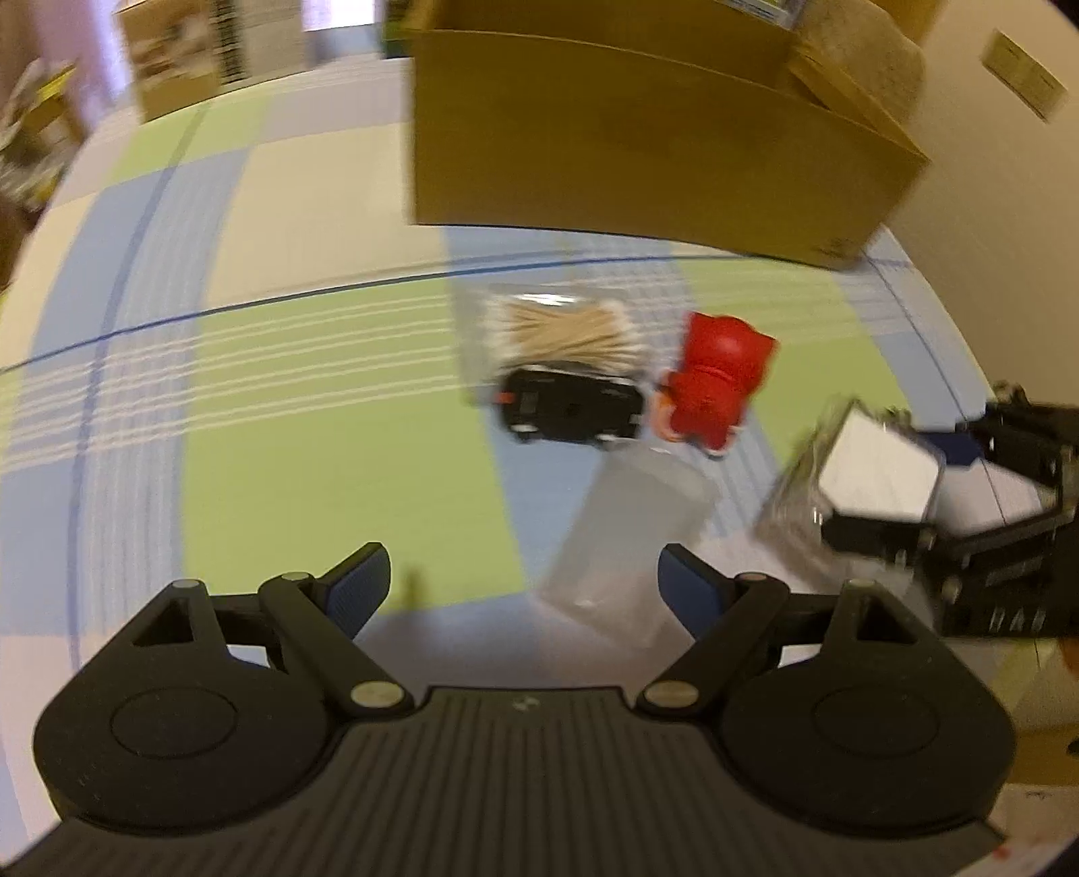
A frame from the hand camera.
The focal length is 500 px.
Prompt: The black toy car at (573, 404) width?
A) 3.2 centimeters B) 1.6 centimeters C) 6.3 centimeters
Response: A)

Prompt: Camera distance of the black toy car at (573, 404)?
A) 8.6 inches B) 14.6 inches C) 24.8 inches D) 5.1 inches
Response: A)

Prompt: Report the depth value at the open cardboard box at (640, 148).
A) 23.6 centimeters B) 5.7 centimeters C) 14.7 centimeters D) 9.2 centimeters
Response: A)

